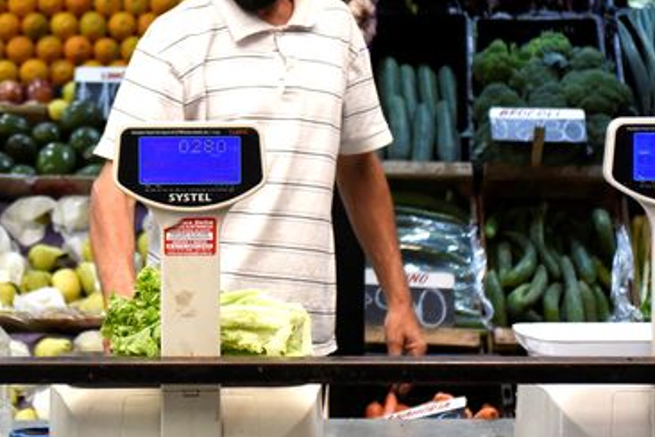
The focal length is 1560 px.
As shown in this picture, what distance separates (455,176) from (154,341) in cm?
298

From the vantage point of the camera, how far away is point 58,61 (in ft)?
19.9

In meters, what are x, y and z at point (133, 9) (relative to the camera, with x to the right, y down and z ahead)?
(-0.76, -0.82, 6.10)

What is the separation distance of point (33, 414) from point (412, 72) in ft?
6.12

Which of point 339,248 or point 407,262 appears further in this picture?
point 407,262

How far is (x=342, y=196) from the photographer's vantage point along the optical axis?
3.54 metres

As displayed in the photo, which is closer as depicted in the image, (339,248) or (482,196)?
(339,248)

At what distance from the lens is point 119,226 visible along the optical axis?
3015 millimetres

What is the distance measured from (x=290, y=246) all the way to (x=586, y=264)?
91.0 inches

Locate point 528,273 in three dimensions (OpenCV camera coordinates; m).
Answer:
(0.66, 0.18, 5.21)

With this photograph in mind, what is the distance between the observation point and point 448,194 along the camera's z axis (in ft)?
17.7

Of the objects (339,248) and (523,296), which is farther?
(523,296)

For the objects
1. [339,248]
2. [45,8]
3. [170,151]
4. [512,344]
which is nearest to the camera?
[170,151]

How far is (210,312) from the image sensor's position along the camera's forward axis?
2.26m

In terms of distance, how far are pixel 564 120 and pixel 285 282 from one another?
2.08 meters

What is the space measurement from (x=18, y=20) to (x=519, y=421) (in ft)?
13.0

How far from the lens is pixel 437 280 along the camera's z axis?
4.94 metres

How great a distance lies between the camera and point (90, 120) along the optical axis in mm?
5626

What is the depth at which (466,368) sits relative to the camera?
2.24 m

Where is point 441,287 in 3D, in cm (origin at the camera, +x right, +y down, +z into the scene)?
(35, 22, 494)

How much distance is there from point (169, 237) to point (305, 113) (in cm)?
101

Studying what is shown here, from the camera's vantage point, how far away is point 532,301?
5.16 meters

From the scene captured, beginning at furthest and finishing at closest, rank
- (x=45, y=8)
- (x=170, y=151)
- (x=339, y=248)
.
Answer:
(x=45, y=8)
(x=339, y=248)
(x=170, y=151)
